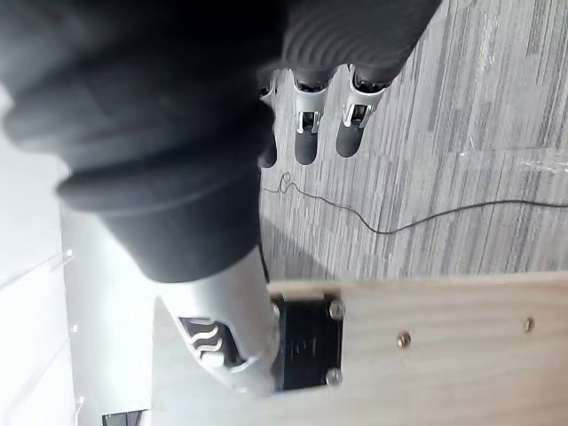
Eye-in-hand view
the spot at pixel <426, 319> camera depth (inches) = 6.1
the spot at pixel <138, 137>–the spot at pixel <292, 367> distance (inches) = 5.0
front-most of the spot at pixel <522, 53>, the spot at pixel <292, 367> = spot at pixel <292, 367>
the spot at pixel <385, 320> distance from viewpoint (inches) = 5.9
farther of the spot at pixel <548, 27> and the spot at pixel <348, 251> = spot at pixel <348, 251>
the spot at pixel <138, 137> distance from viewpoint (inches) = 1.8
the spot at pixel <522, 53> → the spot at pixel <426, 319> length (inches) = 37.3
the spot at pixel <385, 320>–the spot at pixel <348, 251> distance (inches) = 56.1
